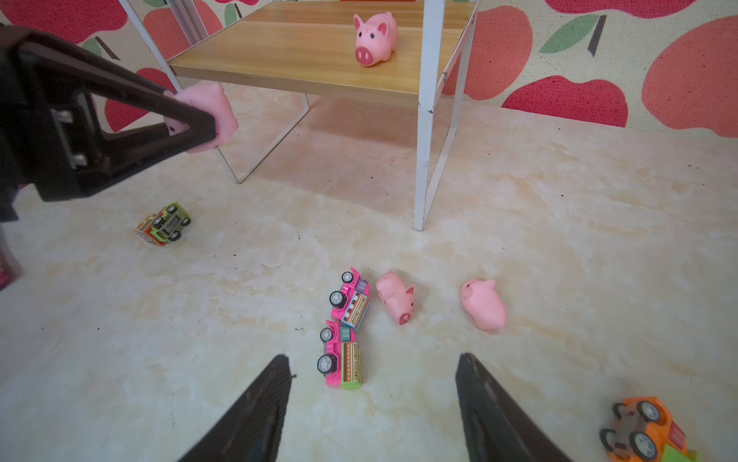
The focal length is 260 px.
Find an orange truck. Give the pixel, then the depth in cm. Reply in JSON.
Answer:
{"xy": [638, 429], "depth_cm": 17.5}

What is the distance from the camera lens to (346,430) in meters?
0.21

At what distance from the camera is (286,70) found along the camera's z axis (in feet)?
0.79

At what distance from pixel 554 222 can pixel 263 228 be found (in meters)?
0.36

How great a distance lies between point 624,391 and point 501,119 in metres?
0.37

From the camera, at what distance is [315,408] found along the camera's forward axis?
0.720ft

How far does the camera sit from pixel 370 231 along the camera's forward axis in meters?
0.32

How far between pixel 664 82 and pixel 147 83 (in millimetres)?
586

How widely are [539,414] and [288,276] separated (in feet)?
0.85

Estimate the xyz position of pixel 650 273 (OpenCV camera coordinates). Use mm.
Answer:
(282, 48, 259)

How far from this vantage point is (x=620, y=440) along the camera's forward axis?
180 mm

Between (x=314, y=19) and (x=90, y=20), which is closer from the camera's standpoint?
(x=314, y=19)

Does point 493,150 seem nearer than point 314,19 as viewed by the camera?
No

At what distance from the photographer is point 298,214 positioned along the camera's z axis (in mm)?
352

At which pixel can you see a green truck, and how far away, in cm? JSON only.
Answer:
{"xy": [164, 224], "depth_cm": 33.0}

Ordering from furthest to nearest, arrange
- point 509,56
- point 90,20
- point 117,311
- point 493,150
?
point 90,20 → point 509,56 → point 493,150 → point 117,311

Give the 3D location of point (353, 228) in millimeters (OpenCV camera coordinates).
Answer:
(-21, 6, 329)

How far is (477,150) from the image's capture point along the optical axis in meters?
0.39

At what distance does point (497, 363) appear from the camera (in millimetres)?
226
